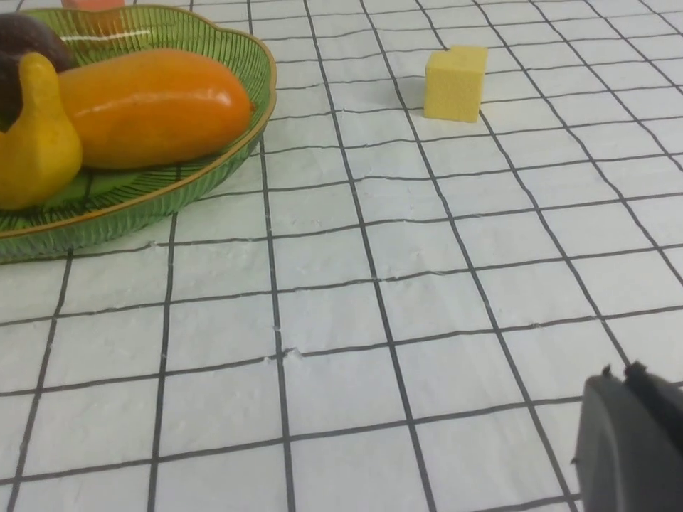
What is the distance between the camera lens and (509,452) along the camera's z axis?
239 mm

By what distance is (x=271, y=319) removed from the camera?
293mm

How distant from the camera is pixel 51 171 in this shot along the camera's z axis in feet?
1.07

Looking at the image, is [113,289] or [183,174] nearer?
[113,289]

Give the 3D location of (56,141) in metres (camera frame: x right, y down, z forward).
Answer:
(-0.138, -0.055, 0.323)

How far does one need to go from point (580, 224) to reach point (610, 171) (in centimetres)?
5.5

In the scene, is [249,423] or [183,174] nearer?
[249,423]

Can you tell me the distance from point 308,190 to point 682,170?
8.43 inches

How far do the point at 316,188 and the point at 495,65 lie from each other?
0.19 meters

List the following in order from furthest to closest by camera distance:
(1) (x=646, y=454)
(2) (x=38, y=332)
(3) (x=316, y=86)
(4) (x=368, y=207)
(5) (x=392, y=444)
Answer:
(3) (x=316, y=86)
(4) (x=368, y=207)
(2) (x=38, y=332)
(5) (x=392, y=444)
(1) (x=646, y=454)

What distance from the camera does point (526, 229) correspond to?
33.2 centimetres

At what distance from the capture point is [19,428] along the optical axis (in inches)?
10.17

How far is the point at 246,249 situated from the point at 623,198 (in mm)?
205

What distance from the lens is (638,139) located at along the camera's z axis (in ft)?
1.27

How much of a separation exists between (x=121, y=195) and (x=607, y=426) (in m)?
0.32

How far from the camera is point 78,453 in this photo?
249 mm

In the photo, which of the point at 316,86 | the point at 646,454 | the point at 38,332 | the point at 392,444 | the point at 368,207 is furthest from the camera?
the point at 316,86

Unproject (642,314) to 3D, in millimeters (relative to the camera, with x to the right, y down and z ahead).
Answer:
(135, 26, 286)

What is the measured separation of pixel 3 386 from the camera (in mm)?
273

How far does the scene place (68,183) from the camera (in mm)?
372

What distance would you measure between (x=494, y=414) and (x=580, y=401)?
0.04m

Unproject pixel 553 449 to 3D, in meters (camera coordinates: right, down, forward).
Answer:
(0.080, 0.073, 0.239)

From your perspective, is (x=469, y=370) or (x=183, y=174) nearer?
(x=469, y=370)
